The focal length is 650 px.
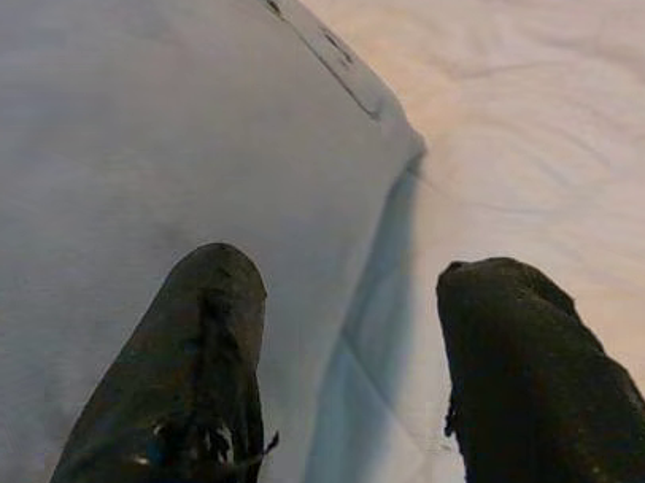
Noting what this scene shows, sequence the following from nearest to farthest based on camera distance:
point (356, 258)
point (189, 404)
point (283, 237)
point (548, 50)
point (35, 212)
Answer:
point (189, 404) < point (35, 212) < point (283, 237) < point (356, 258) < point (548, 50)

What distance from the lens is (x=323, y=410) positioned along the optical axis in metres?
0.274

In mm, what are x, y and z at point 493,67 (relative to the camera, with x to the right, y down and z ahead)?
(115, -117, 433)

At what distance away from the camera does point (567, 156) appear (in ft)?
1.146

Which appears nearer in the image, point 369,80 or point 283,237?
point 283,237

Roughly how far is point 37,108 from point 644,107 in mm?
319

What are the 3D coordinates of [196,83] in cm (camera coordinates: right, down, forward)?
(-4.5, -5.6, 22.7)

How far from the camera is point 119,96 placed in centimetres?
20.4

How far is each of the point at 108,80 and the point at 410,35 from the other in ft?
1.119

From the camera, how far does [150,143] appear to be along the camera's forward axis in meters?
0.199

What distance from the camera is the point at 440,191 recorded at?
35.6 centimetres

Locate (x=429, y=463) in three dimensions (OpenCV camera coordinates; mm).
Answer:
(40, 83, 246)

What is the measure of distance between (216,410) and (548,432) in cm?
3.3

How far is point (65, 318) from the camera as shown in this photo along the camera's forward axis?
0.479ft

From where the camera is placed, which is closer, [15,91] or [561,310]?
[561,310]

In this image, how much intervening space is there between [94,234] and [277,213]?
0.080 meters

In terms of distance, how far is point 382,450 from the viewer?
25.5cm

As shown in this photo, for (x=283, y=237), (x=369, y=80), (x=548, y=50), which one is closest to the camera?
(x=283, y=237)

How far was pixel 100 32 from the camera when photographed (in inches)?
8.52

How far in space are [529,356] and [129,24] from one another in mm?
203

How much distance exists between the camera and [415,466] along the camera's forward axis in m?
0.247

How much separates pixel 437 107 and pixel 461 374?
34.9cm

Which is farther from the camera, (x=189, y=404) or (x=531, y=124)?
(x=531, y=124)
